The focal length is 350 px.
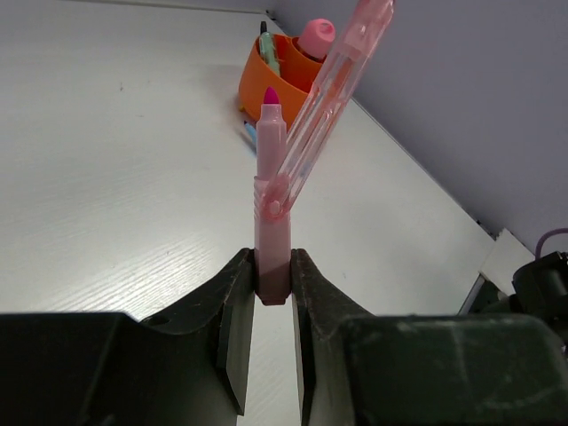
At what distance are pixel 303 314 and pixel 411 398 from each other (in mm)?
12

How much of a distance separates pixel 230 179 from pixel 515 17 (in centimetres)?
54.7

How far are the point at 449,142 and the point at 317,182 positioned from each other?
358 millimetres

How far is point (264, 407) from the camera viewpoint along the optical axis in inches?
11.38

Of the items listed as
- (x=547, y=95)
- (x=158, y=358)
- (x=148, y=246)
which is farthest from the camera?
(x=547, y=95)

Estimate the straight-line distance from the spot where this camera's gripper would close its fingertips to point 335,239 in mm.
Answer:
312

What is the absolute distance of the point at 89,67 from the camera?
0.435 m

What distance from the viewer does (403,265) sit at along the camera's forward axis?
48.6 centimetres

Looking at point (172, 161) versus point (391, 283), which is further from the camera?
point (391, 283)

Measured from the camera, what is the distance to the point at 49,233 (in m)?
0.295

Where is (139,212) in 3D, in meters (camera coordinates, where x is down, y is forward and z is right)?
(-0.005, 0.348, -0.147)

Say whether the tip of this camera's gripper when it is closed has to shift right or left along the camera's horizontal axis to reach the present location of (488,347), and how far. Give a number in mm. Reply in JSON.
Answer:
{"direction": "right", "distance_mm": 25}

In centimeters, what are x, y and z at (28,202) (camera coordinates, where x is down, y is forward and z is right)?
(-1.3, 30.3, -22.7)

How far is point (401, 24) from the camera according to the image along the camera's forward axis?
678mm

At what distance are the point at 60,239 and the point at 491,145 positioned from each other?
0.702 m

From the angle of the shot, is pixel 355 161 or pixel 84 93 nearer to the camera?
pixel 84 93

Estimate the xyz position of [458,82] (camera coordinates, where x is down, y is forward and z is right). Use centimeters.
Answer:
(-25.8, 65.2, 32.6)

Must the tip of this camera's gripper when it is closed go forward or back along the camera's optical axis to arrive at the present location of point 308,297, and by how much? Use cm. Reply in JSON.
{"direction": "back", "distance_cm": 6.0}

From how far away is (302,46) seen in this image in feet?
1.515

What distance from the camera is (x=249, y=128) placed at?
0.481m

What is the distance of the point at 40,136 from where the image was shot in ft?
1.139

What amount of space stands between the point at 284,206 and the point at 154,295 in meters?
0.228

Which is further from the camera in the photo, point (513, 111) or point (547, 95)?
point (513, 111)

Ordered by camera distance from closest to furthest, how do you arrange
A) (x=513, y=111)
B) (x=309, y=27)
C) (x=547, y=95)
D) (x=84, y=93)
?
(x=84, y=93) → (x=309, y=27) → (x=547, y=95) → (x=513, y=111)

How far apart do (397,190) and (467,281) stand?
0.182m

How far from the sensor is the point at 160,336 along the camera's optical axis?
0.037m

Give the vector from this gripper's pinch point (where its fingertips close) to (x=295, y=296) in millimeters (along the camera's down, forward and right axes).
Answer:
(4, -59, 8)
